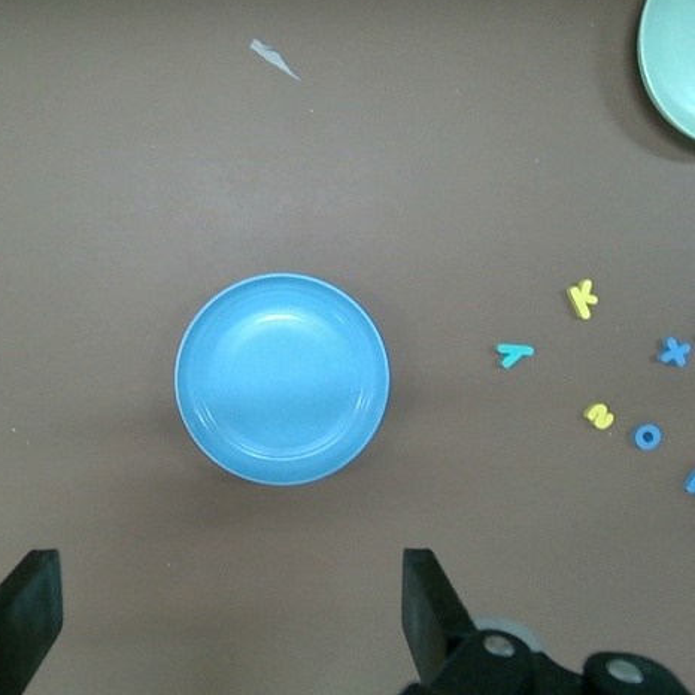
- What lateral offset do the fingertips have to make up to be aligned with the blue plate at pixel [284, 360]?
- right 0.023m
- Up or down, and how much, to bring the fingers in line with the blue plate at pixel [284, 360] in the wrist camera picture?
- up 0.013m
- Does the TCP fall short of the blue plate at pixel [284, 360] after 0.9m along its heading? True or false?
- false
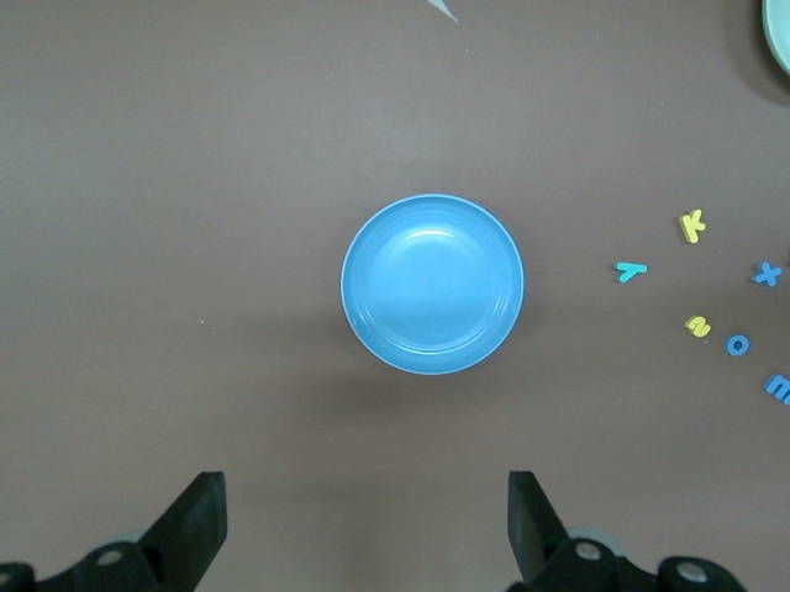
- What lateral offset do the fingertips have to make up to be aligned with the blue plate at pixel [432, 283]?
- right 0.047m
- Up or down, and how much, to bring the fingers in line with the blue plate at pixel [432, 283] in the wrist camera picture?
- up 0.050m
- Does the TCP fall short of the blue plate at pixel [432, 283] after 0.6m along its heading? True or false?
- false
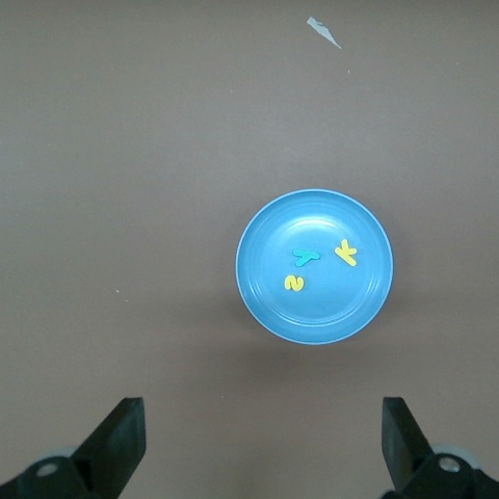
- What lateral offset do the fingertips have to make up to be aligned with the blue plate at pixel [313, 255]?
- right 0.040m
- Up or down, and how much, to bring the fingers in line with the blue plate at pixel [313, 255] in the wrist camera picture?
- up 0.029m
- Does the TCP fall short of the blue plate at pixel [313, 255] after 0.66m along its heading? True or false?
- false
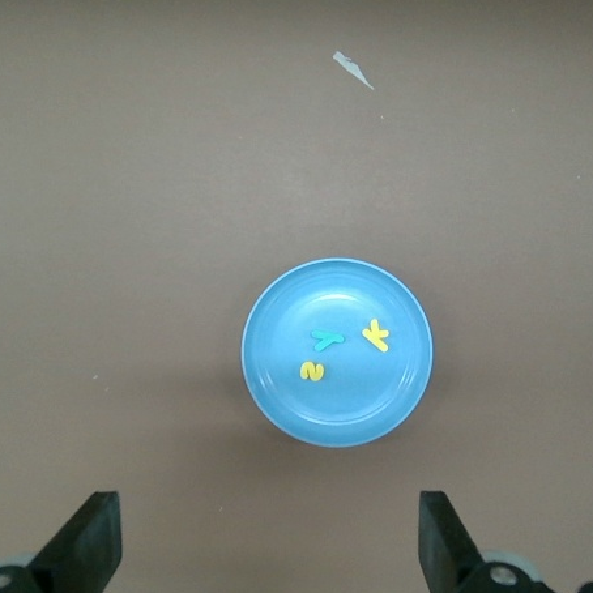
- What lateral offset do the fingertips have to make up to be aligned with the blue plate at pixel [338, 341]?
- right 0.048m
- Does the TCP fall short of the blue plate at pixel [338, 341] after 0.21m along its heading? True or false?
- true
